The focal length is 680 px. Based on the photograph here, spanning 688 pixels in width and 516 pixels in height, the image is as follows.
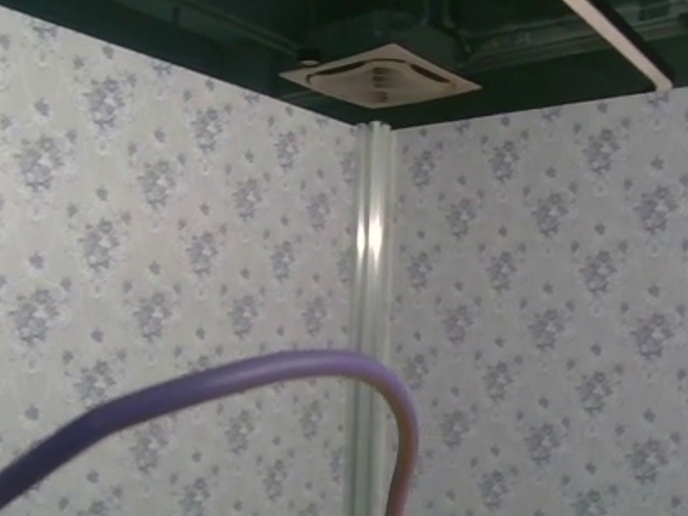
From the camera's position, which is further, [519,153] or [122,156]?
[519,153]

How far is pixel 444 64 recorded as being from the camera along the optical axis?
3.688 metres

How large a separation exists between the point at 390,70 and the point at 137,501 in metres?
3.323

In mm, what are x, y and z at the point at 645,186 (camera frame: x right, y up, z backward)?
(310, 74, -689)

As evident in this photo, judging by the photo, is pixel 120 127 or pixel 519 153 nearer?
pixel 120 127

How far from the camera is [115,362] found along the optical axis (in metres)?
0.639

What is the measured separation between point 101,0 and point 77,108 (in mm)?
3315

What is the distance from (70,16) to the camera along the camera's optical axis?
11.326 ft

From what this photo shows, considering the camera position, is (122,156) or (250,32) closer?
(122,156)

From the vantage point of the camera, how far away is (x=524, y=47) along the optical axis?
3.622m

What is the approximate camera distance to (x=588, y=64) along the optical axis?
142.83 inches

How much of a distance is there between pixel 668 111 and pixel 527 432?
374mm

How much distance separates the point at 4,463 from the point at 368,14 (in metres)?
3.411

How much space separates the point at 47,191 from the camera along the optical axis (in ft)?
1.953

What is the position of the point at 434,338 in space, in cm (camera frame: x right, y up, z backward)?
(11.3, -10.1, -84.5)

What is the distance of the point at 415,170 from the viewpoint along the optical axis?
877mm

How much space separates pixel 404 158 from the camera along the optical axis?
88.8cm

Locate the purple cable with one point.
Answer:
[233, 383]
